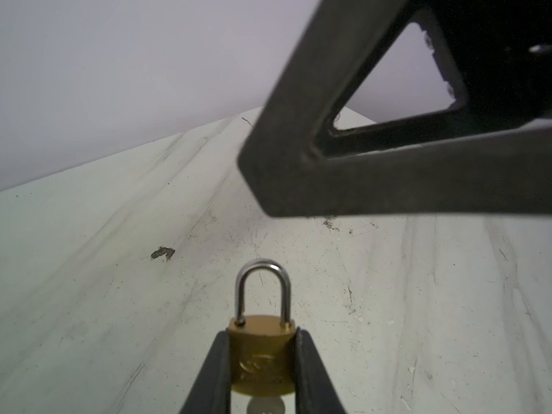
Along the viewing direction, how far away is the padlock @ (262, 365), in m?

0.075 m

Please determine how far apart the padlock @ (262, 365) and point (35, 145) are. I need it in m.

0.563 m

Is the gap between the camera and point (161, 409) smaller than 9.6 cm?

Nope

